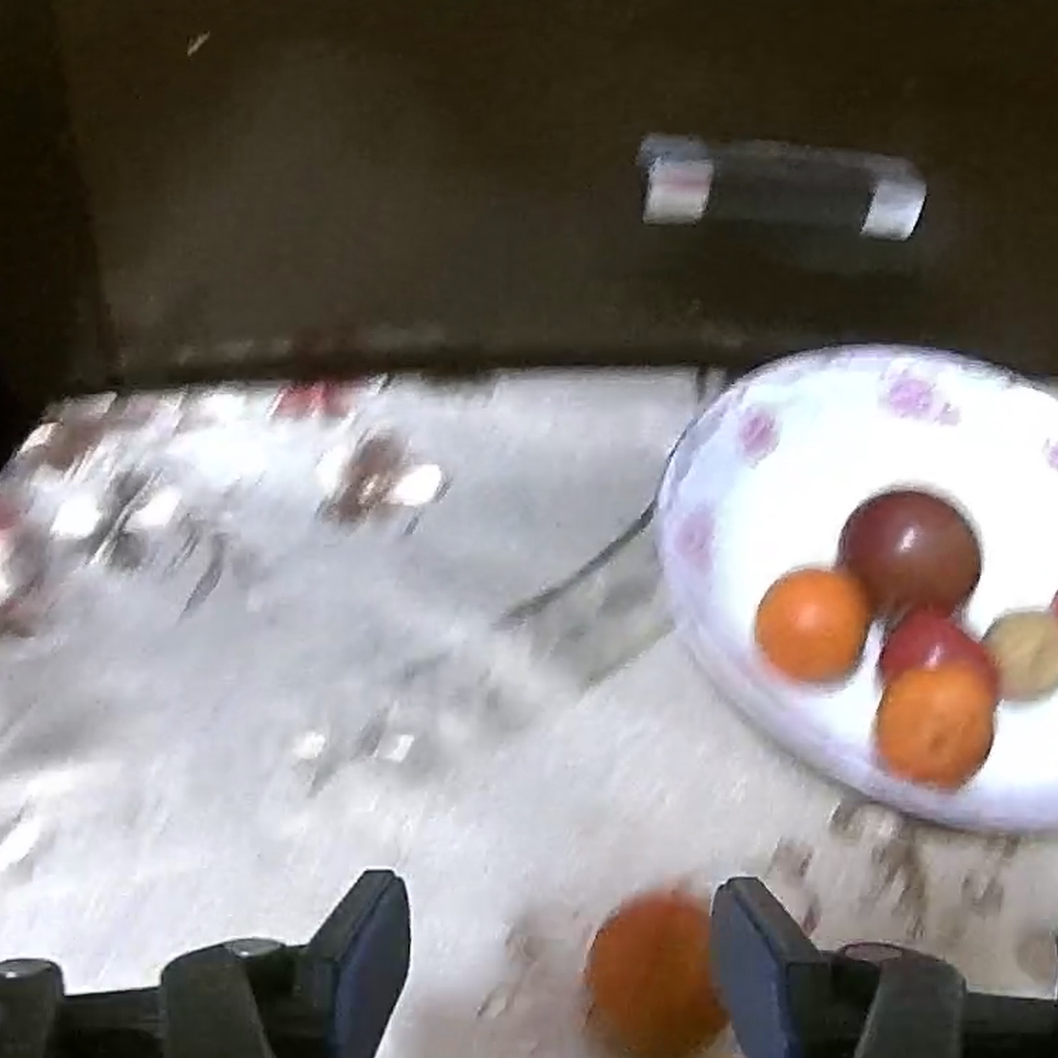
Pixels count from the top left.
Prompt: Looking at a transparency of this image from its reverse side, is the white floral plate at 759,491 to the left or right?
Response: Left

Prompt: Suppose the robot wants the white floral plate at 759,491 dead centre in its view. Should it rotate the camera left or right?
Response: Right

